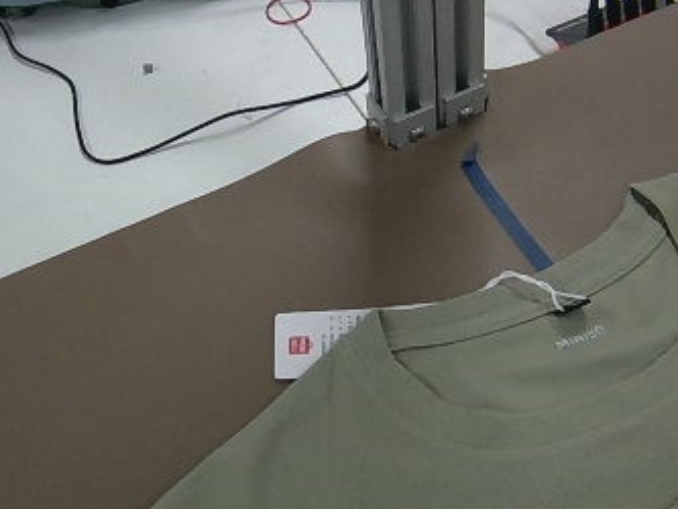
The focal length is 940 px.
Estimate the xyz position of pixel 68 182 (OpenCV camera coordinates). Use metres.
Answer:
(-0.214, -0.057, 0.735)

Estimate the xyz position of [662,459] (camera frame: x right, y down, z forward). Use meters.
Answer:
(0.143, 0.091, 0.424)

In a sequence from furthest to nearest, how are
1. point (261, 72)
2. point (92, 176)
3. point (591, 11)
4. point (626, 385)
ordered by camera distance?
point (261, 72)
point (92, 176)
point (591, 11)
point (626, 385)

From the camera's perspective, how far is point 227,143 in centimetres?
74.3

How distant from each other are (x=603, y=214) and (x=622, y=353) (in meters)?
0.089

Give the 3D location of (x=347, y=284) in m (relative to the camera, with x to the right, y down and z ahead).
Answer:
(0.004, 0.016, 0.507)

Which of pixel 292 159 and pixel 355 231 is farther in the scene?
pixel 292 159

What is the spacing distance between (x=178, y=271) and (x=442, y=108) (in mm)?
180

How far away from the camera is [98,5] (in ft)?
2.888

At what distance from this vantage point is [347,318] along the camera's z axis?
49.3 cm

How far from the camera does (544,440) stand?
436 mm

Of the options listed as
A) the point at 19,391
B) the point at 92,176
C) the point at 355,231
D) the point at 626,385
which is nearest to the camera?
the point at 626,385

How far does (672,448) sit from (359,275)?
0.581ft

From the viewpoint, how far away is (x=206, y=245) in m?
0.534

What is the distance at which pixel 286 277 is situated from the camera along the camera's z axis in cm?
51.4

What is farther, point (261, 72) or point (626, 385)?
point (261, 72)

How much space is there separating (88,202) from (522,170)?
34.6 centimetres

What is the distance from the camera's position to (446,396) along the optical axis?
45.7 centimetres

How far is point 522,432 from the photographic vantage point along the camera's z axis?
44.0 cm

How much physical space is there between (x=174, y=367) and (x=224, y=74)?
377 millimetres

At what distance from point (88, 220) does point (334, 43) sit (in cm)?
26.1

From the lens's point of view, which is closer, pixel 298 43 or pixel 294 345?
pixel 294 345

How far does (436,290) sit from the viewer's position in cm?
49.8
